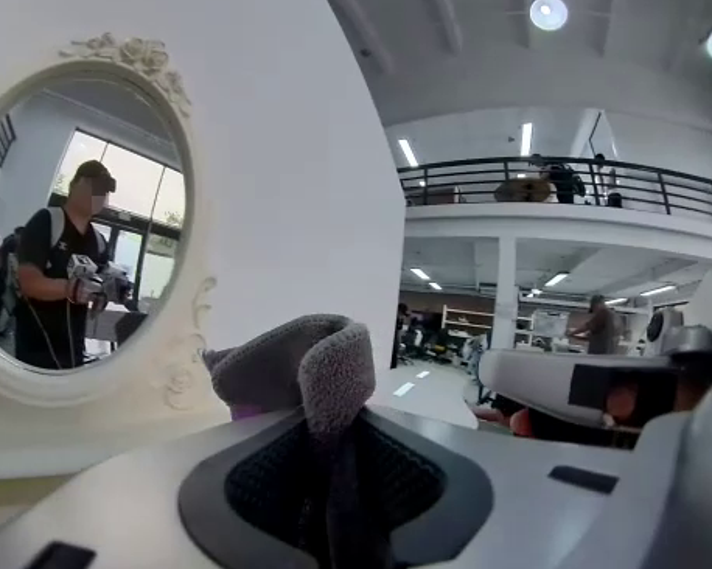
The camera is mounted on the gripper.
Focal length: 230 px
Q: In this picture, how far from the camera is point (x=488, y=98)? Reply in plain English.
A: 318.3 centimeters.
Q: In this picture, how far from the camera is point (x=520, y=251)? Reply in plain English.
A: 340.3 centimeters.
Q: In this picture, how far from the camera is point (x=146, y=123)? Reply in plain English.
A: 31.8 centimeters.
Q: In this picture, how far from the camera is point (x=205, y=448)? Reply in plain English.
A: 5.6 centimeters.
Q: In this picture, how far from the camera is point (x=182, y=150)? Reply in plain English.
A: 37.2 centimeters.
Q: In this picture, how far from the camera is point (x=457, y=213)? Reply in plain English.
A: 324.9 centimeters.
